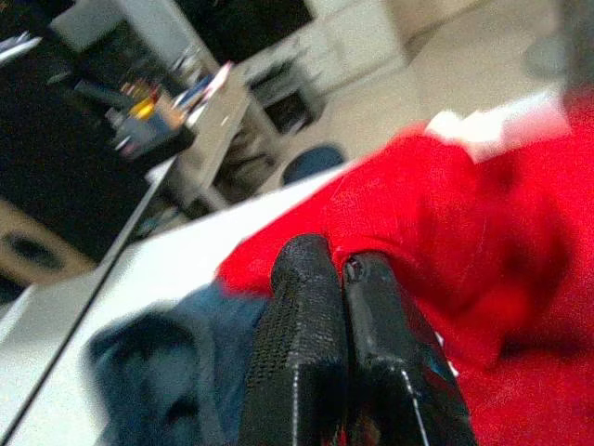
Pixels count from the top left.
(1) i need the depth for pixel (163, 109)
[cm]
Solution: 101.1 cm
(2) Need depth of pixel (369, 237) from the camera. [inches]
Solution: 3.3 in
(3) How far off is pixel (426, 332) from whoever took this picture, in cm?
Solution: 6.3 cm
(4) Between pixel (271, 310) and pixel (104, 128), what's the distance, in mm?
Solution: 1063 mm
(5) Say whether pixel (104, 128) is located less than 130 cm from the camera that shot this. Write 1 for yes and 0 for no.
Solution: 1
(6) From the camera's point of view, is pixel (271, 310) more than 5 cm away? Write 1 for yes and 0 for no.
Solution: 1
